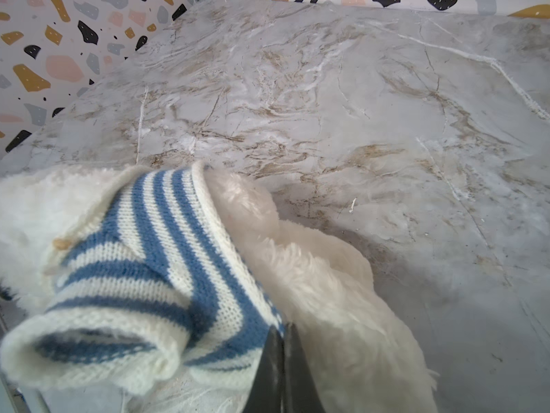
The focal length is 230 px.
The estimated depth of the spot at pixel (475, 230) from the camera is 8.3 inches.
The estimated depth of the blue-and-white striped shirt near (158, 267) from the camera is 4.1 inches.
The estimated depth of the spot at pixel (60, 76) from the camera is 20.9 inches.
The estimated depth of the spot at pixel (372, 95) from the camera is 12.8 inches.
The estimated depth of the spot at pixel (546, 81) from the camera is 10.7 inches.
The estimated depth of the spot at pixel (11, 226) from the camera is 5.1 inches.
